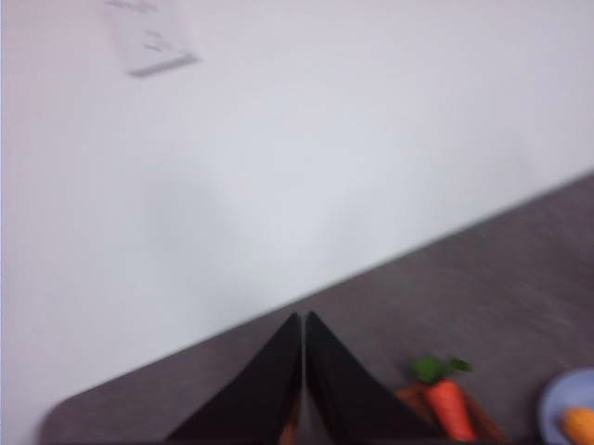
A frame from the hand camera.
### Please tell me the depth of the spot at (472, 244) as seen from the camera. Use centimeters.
I'd estimate 86.6 cm.

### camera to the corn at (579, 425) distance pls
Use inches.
Roughly 20.6 in from the viewpoint.

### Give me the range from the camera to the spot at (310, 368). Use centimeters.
Maybe 10.2 cm.

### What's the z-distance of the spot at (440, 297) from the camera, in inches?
30.3 in or so.

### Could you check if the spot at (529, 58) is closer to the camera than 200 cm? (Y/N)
Y

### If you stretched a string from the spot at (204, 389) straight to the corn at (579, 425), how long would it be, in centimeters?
roughly 53.7 cm

